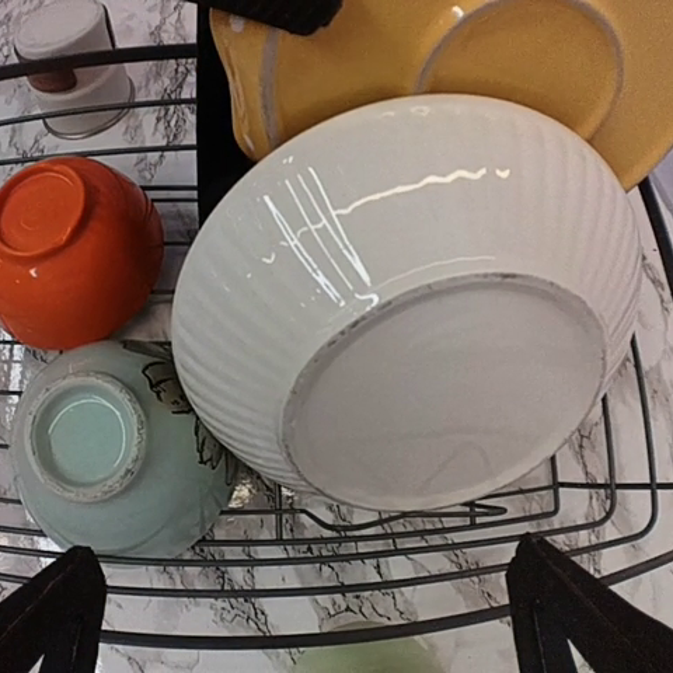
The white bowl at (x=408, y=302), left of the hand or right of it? right
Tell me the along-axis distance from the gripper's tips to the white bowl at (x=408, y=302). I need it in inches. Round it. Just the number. 2
